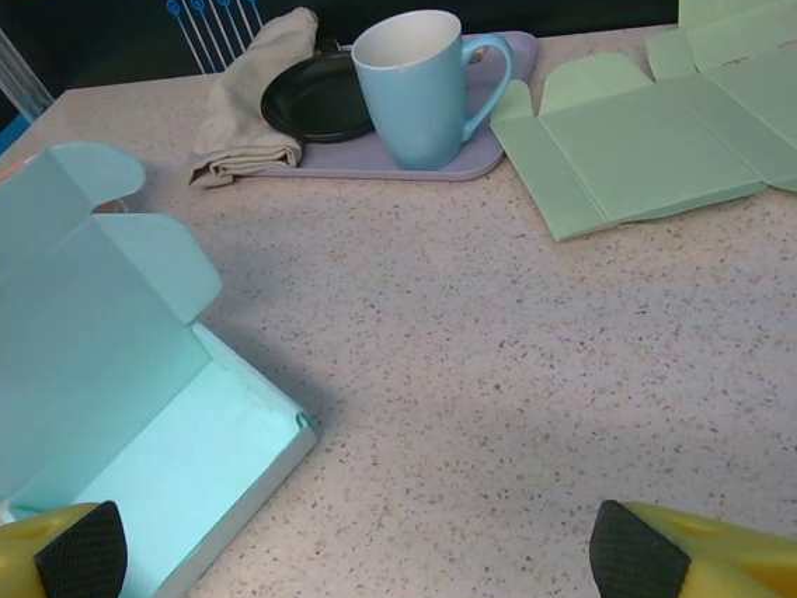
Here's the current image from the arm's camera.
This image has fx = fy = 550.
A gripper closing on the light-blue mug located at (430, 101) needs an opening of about 11.6 centimeters.
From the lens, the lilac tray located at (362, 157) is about 50.6 centimeters away.
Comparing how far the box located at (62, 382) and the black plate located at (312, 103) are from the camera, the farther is the black plate.
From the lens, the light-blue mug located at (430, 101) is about 40.9 centimeters away.
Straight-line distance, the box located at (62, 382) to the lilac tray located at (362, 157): 32.2 centimeters.
